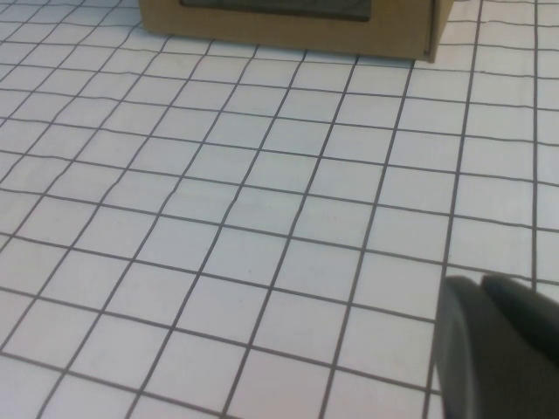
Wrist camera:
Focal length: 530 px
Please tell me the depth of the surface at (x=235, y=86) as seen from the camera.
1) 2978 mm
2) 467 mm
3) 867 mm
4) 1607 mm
2
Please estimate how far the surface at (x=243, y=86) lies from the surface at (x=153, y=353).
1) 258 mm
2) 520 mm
1
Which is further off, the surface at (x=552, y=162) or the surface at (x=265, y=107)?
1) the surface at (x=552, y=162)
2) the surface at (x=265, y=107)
2
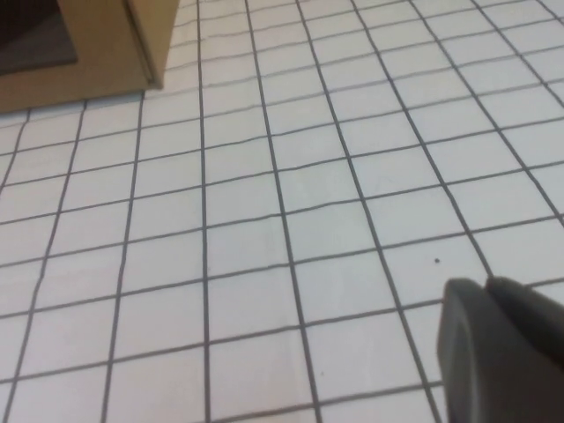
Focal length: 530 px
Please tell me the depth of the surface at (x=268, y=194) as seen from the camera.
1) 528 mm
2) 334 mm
2
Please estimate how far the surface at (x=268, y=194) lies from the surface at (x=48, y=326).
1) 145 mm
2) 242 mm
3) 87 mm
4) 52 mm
1
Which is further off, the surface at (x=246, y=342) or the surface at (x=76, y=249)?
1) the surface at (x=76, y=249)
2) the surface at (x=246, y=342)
1
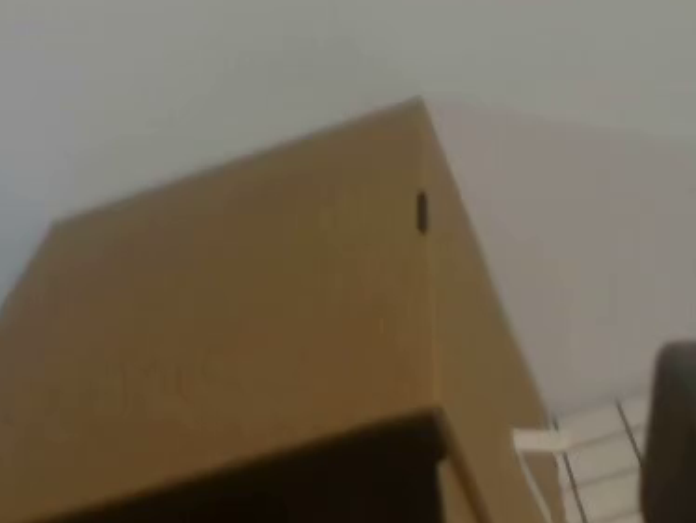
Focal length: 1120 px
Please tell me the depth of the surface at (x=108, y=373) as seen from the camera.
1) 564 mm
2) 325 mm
1
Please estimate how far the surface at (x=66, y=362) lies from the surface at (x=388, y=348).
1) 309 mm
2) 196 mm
2
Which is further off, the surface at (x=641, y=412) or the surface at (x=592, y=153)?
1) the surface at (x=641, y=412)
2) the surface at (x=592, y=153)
1
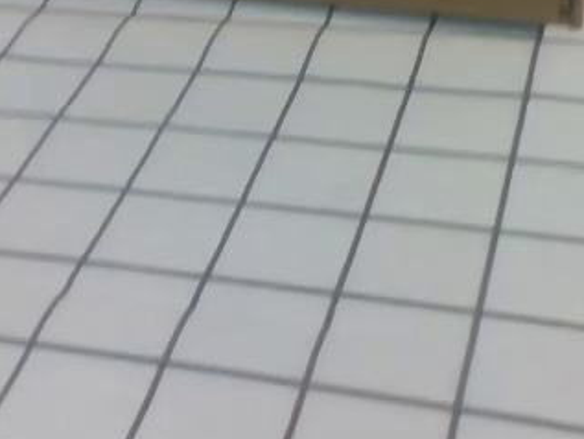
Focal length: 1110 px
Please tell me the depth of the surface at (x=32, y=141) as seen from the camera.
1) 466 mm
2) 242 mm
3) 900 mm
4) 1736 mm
1
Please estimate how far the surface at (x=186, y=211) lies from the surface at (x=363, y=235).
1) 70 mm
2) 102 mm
1
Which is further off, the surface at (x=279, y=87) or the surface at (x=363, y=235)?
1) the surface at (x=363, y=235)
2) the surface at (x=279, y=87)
2
